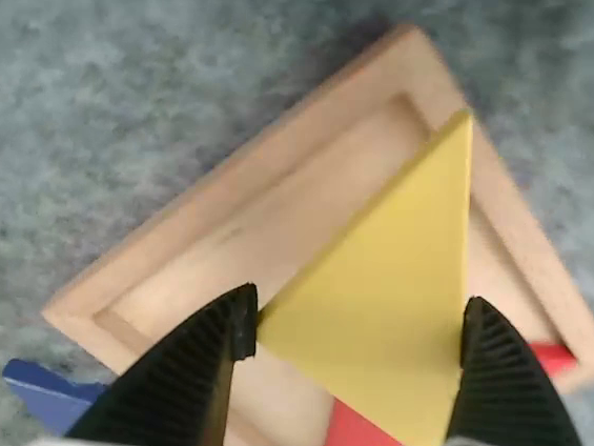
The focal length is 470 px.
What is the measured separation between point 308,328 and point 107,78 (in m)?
0.073

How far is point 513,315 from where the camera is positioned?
15.1 centimetres

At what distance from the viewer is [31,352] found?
14.6cm

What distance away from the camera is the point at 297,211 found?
4.97 inches

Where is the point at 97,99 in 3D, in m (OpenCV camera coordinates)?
(-0.046, -0.028, 0.110)

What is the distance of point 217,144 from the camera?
118mm

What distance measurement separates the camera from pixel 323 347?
11.4cm

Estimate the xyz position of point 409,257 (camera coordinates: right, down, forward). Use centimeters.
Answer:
(2.5, 0.7, 10.3)

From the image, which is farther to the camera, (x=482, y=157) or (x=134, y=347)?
(x=134, y=347)

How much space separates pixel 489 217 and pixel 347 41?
59 millimetres

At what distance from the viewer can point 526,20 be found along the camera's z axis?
10.9cm

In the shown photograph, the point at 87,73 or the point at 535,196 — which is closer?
the point at 87,73

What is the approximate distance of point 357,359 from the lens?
0.115 m

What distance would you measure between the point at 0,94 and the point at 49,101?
1.0cm

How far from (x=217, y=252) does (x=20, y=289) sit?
0.185 feet

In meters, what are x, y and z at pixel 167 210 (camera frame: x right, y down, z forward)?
(-0.033, -0.003, 0.121)

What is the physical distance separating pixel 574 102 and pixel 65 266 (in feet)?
0.463

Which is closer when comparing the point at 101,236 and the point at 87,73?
the point at 87,73

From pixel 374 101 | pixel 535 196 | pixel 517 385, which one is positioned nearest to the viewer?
pixel 517 385

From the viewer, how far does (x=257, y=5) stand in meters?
0.103

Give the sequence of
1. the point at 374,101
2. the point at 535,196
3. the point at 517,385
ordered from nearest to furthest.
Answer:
the point at 517,385 < the point at 374,101 < the point at 535,196

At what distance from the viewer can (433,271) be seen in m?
0.104

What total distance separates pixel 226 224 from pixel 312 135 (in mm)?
34
